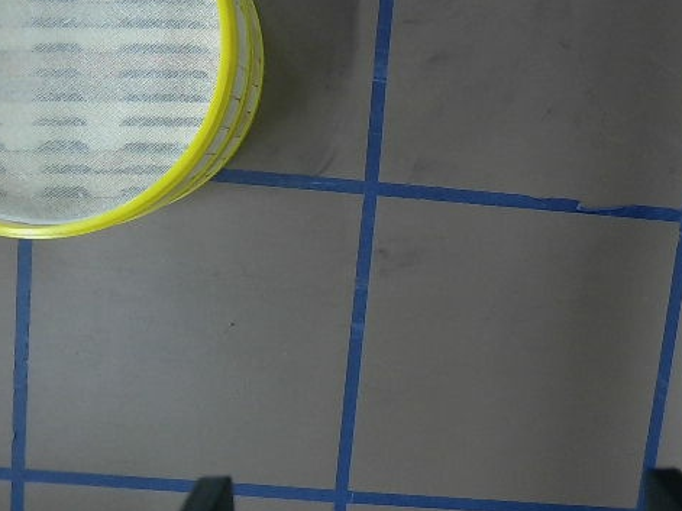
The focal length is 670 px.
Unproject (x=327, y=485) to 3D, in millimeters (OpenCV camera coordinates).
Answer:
(-10, 177, 523)

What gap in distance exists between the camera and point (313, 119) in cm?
47.8

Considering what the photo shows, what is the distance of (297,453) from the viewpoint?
0.519 metres

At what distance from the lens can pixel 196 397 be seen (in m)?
0.514

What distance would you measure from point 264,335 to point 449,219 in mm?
162

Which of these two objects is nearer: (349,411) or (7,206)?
(7,206)

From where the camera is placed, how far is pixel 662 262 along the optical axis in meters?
0.489

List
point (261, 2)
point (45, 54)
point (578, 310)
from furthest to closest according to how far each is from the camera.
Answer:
1. point (578, 310)
2. point (261, 2)
3. point (45, 54)

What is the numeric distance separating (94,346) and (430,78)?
31.4cm

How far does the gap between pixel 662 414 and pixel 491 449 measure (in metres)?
0.136

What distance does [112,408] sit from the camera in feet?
1.696

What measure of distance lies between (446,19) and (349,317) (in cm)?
22.7

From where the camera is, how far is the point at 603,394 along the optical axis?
0.506 meters

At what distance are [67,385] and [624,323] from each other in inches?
16.56

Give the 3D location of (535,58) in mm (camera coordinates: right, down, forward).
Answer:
(139, -141, 467)

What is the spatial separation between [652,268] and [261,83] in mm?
318

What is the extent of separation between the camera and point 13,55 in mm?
390

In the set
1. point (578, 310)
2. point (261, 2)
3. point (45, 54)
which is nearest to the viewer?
point (45, 54)

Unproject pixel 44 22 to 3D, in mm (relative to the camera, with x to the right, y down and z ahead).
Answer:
(-169, -133, 389)

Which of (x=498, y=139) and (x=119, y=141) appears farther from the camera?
(x=498, y=139)

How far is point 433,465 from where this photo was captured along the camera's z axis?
1.700 feet

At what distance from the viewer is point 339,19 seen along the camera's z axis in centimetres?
46.6

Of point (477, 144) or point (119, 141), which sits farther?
point (477, 144)
